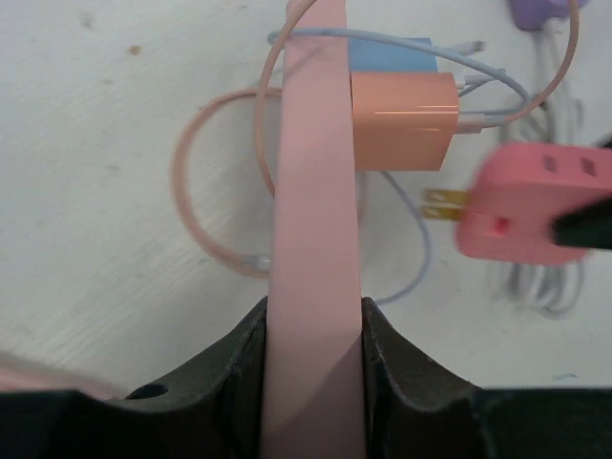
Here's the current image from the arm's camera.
Suppose a toy car drives from the plug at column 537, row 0 straight to the photo's left side. Does it have to cross the middle of the photo?
Yes

If the arm adds an item to the left end of the row formed by the plug and the long pale-pink plastic socket strip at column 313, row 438, which one does it go next to, the long pale-pink plastic socket strip or the plug?
The long pale-pink plastic socket strip

